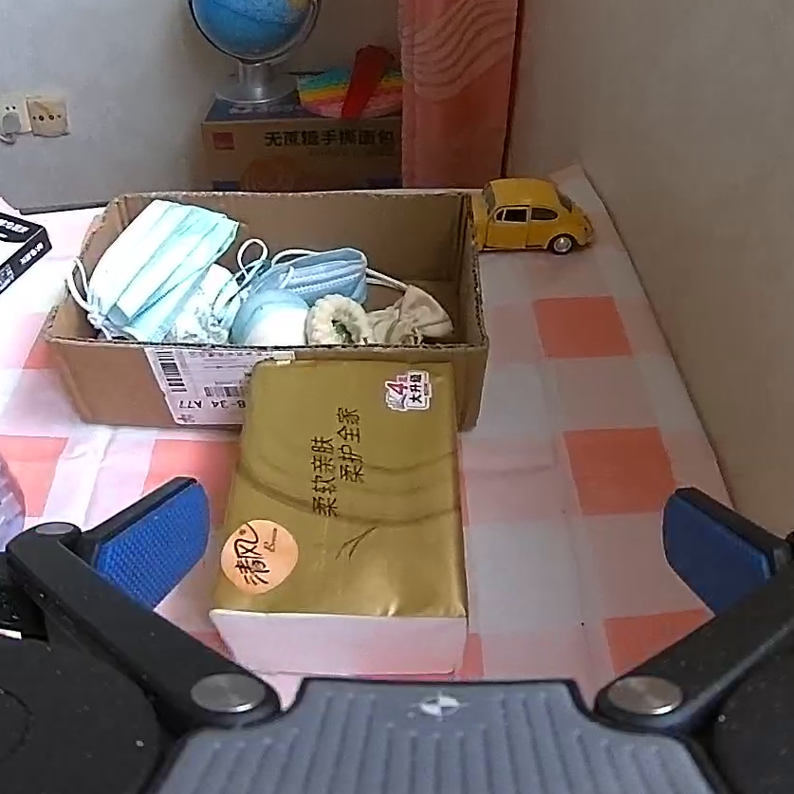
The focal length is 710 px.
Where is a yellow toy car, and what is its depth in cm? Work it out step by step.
Location: (529, 230)
Edge pixels: (533, 249), (536, 178)
Size in the image = sqrt((536 - 533)**2 + (249 - 178)**2) = 71 px
Real size ~ 5.2 cm
Distance = focal length * real size / size in the image = 710 * 5.2 / 71 = 52.0 cm
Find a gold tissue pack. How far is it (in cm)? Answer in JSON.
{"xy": [359, 490], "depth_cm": 27.3}
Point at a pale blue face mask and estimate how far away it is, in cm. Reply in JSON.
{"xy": [159, 267], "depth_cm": 34.8}
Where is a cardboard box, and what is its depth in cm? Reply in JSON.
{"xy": [119, 381], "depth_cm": 33.7}
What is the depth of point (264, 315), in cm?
34.8
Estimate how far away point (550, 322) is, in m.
0.445
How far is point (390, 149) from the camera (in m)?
1.106
